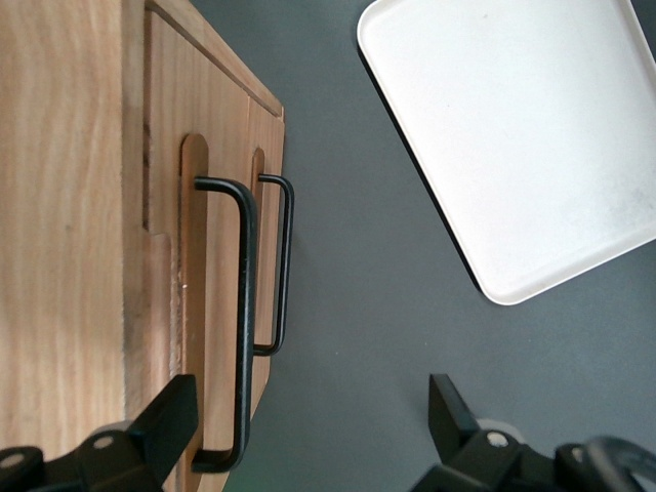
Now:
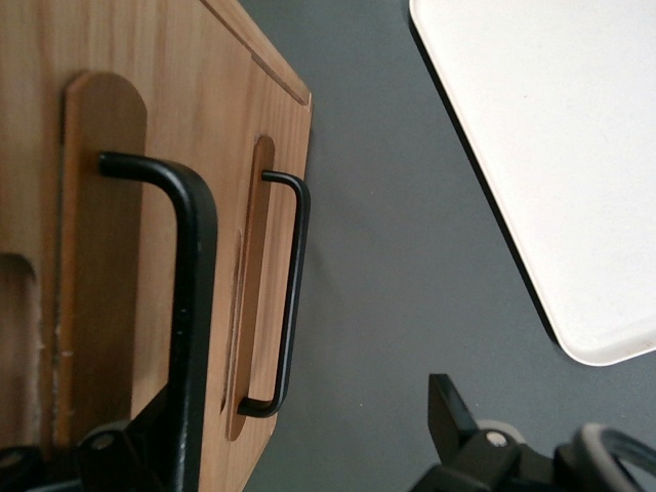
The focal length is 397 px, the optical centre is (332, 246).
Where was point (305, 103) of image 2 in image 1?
[280, 115]
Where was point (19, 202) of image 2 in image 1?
[168, 207]
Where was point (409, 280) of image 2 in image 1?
[368, 251]
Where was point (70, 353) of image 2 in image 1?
[186, 285]
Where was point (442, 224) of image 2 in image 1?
[391, 206]
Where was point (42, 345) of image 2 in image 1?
[174, 282]
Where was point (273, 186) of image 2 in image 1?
[264, 184]
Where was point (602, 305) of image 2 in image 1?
[511, 260]
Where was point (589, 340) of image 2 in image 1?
[504, 287]
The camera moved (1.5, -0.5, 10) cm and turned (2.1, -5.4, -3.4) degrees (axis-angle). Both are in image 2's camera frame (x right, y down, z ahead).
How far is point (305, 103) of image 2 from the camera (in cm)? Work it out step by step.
Same point in image 1: (280, 115)
Lens distortion: small
With the camera's turn undone = (280, 115) rotated by (-2.1, 5.4, 3.4) degrees = (325, 130)
Disparity in y = 130 - 103 = 27 px
Pixels from centre = 130 - 246 = -116 px
Depth = (focal length * move down - pixels from centre * move ahead) / disparity = (397 * (-0.5) - (-116) * 10) / 27 = (-198.5 - (-1160)) / 27 = 961.5 / 27 = 35.6 cm
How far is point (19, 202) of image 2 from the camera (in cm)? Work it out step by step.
Same point in image 1: (168, 207)
Lens distortion: small
With the camera's turn undone = (168, 207) rotated by (-2.1, 5.4, 3.4) degrees = (213, 214)
Disparity in x = 213 - 19 = 194 px
Pixels from centre = 213 - 332 = -119 px
Depth = (focal length * move right - pixels from centre * move ahead) / disparity = (397 * 1.5 - (-119) * 10) / 194 = (595.5 - (-1190)) / 194 = 1785.5 / 194 = 9.2 cm
